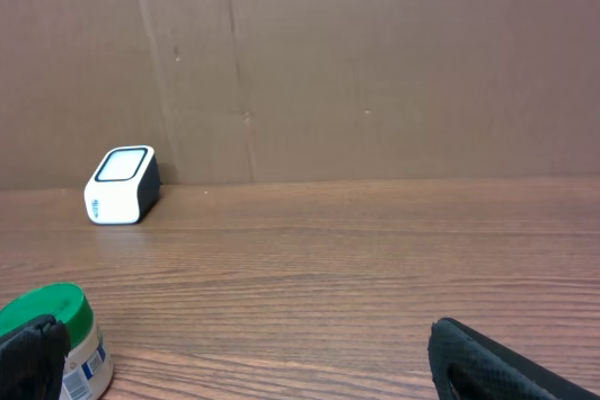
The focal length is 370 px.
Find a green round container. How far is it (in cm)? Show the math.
Pixel: (59, 299)
Endpoints: (4, 308), (92, 318)
Apparent span = sqrt((92 - 4)^2 + (318 - 308)^2) = 89 px
Real span: about 6.7 cm
Distance = focal length * real span / apparent span = 370 * 6.7 / 89 = 27.9 cm
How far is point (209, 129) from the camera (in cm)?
63.3
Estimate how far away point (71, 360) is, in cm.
26.2
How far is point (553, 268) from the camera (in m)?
0.366
